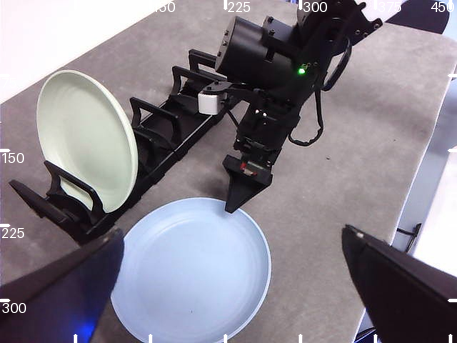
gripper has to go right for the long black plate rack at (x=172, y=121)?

Nope.

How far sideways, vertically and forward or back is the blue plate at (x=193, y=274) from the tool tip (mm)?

left: 52 / down: 202 / forward: 235

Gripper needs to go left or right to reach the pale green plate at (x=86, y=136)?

left

